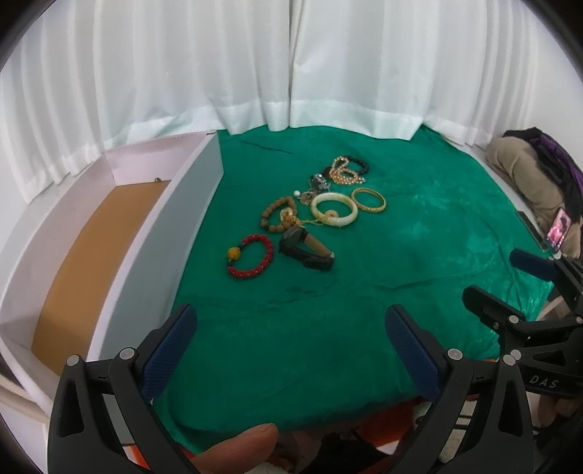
Input: Compute the depth of point (195, 279) in camera coordinates.
Output: About 27.4 cm.
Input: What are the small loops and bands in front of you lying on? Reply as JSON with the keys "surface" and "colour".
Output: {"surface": "cloth-covered table", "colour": "green"}
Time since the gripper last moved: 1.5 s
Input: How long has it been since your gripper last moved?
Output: It has been 1.5 s since my gripper last moved.
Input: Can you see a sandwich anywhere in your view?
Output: No, there's no sandwich.
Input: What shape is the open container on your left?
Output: The open container is rectangular.
